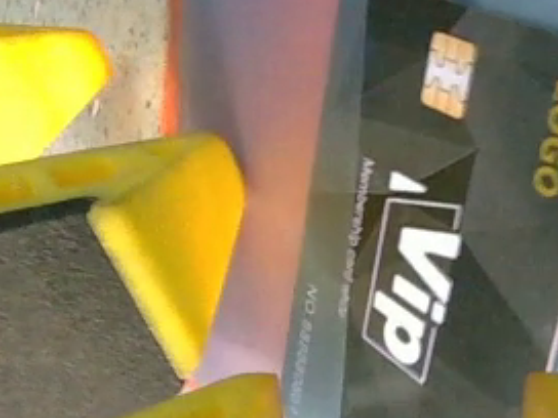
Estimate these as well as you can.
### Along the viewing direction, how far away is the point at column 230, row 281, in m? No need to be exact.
About 0.18 meters

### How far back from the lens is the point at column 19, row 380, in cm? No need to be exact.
About 12 centimeters

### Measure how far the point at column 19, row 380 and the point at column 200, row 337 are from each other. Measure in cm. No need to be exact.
About 3 centimeters

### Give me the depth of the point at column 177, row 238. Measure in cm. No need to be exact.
About 13 centimeters

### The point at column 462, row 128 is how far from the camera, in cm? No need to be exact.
About 11 centimeters

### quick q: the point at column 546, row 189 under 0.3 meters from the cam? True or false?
True

